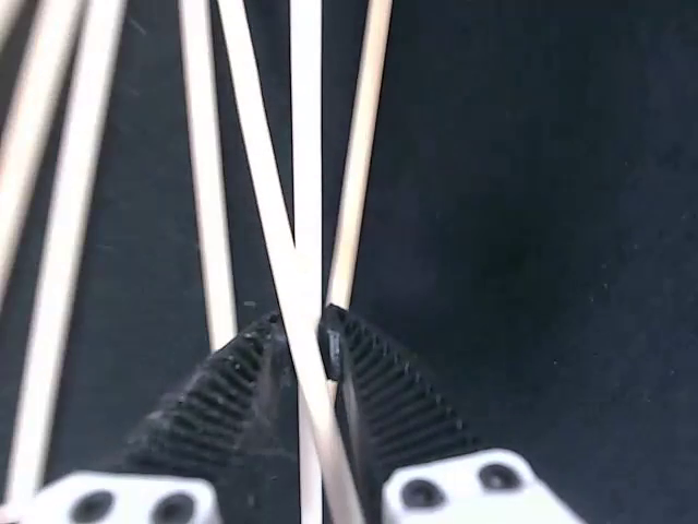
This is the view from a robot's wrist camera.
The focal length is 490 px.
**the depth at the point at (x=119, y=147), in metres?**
0.139 m

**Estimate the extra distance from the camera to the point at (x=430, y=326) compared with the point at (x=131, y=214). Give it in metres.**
0.028 m

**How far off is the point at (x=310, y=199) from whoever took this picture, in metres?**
0.150 m

